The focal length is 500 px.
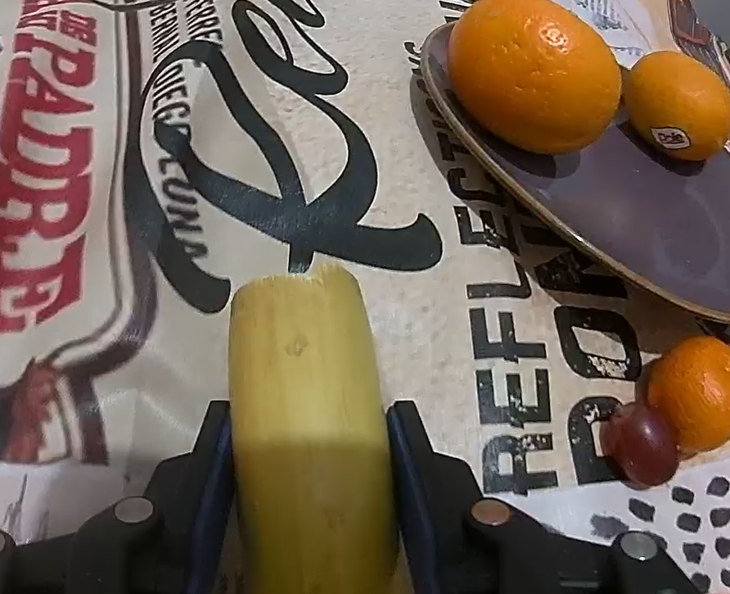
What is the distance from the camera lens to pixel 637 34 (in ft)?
0.982

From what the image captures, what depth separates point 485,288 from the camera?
15.0cm

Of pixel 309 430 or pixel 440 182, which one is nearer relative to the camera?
pixel 309 430

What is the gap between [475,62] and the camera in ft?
0.504

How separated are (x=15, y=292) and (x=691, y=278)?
230mm

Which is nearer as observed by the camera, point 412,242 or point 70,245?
point 70,245

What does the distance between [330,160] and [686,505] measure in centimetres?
16.6

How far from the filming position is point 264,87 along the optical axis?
179mm

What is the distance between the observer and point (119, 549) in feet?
0.208

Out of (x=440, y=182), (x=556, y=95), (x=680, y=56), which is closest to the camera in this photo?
(x=556, y=95)

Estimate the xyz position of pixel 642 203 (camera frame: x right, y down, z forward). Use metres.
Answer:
(0.121, -0.039, 0.193)

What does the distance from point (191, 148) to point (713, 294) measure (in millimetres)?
194

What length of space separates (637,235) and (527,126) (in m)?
0.064

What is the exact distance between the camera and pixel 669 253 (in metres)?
0.175

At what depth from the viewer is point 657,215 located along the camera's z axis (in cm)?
19.1

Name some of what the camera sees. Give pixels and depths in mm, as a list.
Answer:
- newspaper-print tablecloth [68,153]: 145 mm

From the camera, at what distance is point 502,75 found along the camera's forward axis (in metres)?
0.150

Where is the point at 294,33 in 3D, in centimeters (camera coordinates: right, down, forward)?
(-3.0, -11.9, 20.3)
